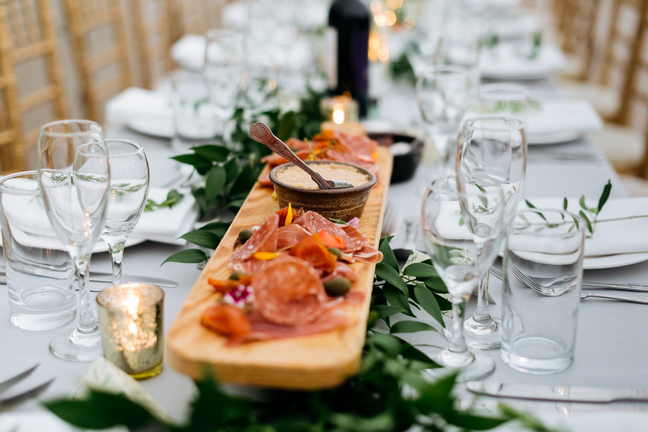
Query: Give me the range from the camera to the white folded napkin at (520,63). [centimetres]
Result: 197.5 centimetres
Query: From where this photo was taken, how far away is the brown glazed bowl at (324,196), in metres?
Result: 0.959 metres
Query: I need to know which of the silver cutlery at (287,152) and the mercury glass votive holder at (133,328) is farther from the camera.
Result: The silver cutlery
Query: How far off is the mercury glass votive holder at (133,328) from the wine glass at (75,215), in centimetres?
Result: 11.6 centimetres
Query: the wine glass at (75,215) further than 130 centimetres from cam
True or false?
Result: False
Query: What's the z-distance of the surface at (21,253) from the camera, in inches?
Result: 35.6 inches
